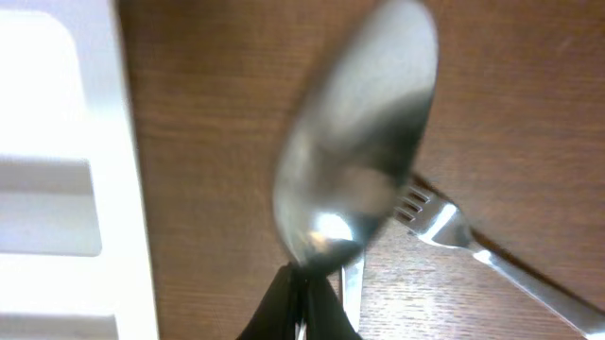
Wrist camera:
The estimated depth of the surface at (127, 248) from the camera is 14 cm.
The estimated depth of the surface at (198, 184) from the camera is 18 cm.
The estimated depth of the surface at (15, 298) from the camera is 20 cm.
The estimated depth of the surface at (75, 94) from the camera is 16 cm.
The estimated depth of the surface at (326, 316) from the camera is 6 cm.
The estimated depth of the surface at (473, 197) from the camera is 18 cm.
